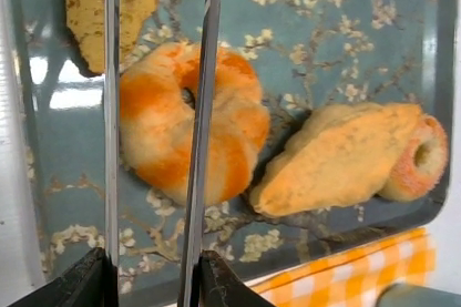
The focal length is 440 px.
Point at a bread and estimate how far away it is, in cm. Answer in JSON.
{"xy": [336, 162], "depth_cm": 33.1}
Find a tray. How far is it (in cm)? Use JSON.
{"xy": [336, 20], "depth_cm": 37.4}
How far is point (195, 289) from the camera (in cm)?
14.0
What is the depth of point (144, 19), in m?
0.271
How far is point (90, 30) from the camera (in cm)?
25.7
